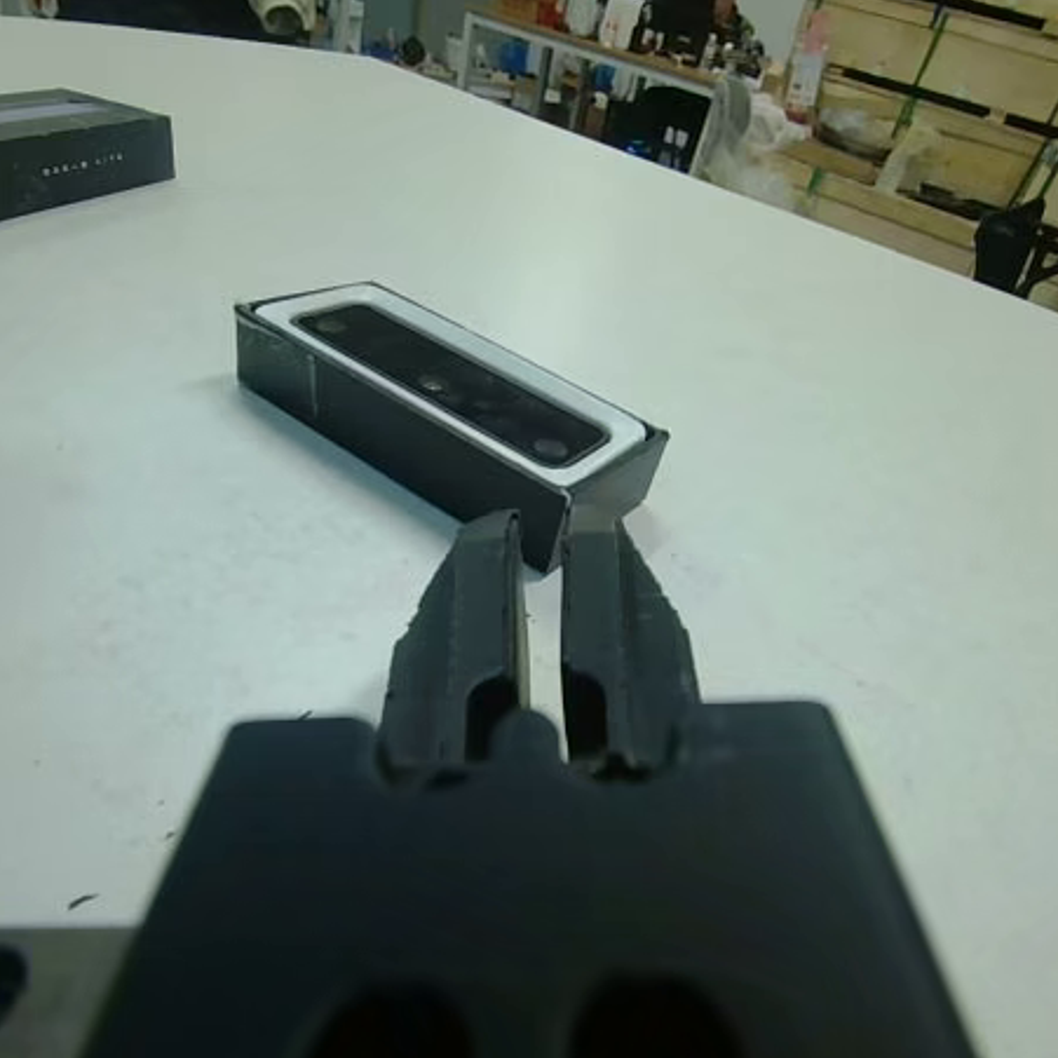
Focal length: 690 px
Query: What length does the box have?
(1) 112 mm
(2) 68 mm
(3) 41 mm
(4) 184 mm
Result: 1
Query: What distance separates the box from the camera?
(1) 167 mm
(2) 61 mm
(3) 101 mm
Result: 1
